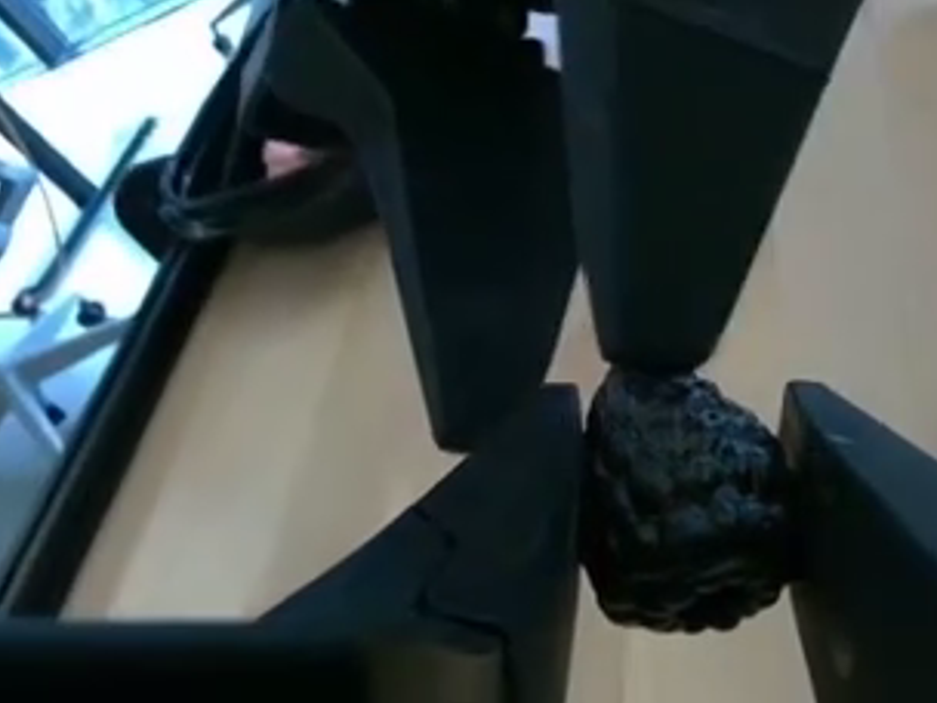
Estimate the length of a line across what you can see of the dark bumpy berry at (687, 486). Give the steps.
Real size ≈ 2.4 cm
Opposite edges: (687, 374), (687, 630)
Size in the image = 630 − 374 = 256 px
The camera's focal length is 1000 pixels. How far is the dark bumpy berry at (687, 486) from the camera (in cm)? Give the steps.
Distance from the camera = focal length × real size ÷ size in the image = 1000 × 2.4 ÷ 256 = 9.4 cm
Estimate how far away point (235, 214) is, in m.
0.443
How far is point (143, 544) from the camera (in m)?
0.379
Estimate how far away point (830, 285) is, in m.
0.315
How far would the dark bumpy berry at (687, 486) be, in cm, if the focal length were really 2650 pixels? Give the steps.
Distance from the camera = focal length × real size ÷ size in the image = 2650 × 2.4 ÷ 256 = 24.8 cm
